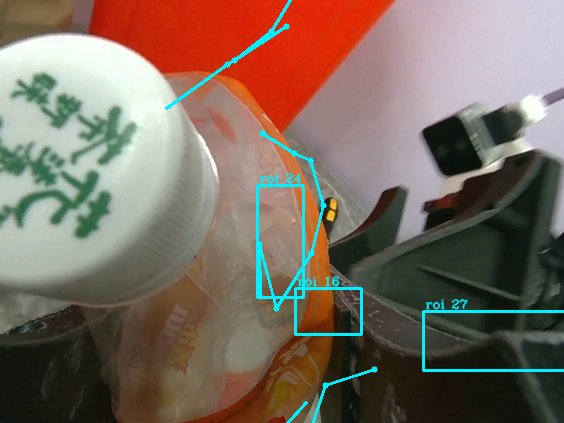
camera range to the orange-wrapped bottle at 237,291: 82 millimeters.
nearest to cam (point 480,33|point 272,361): Point 272,361.
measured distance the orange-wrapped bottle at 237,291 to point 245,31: 341 millimeters.
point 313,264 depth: 90 millimeters.
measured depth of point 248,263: 83 millimeters.
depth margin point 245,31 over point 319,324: 272 millimeters.
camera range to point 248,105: 99 millimeters.
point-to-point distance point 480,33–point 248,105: 660 millimeters.
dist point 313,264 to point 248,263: 16 millimeters.
